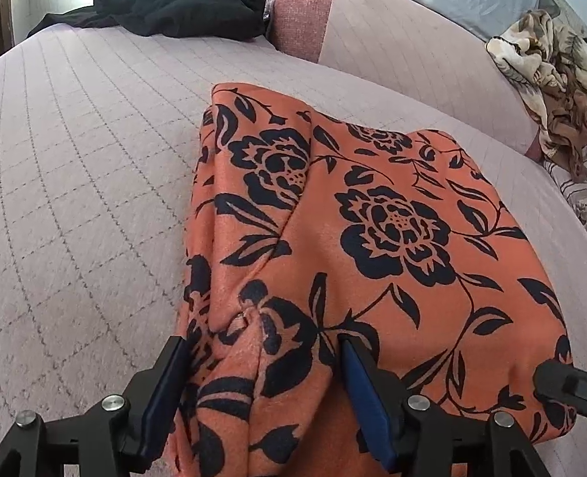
How far into the scene is the spot at (x=28, y=96), counting from the camera? Answer: 23.2 cm
Quick one: the spot at (x=92, y=82) or the spot at (x=293, y=277), which is farther out from the camera? Answer: the spot at (x=92, y=82)
What's the distance to the spot at (x=269, y=233) from the camera position? Answer: 12.8 cm
Next: the spot at (x=296, y=233) or the spot at (x=261, y=303), which is closer to the camera? Answer: the spot at (x=261, y=303)
What's the distance to the spot at (x=128, y=362) from the camera position? Answer: 11.5 cm
